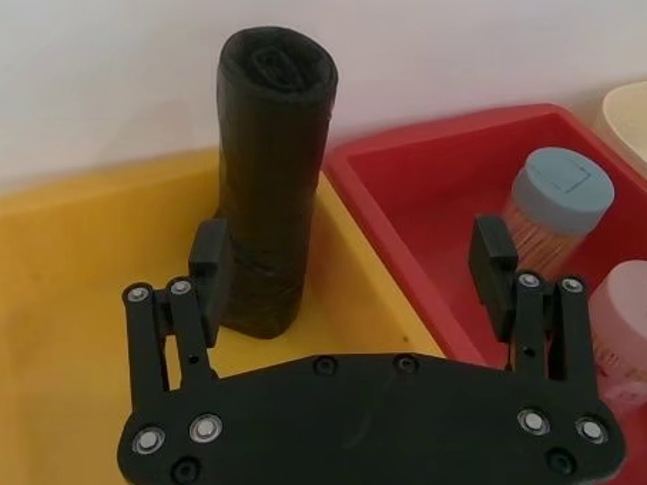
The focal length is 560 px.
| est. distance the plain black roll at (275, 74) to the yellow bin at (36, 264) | 17.1 cm. |
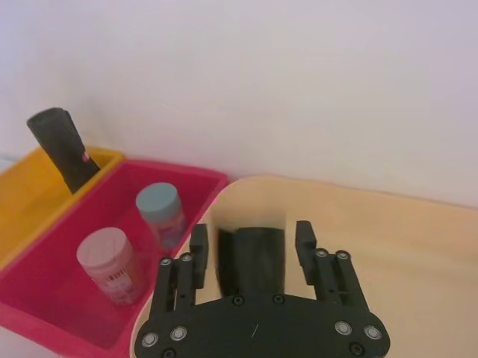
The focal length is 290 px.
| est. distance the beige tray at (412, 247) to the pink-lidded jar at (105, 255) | 32.9 cm. |
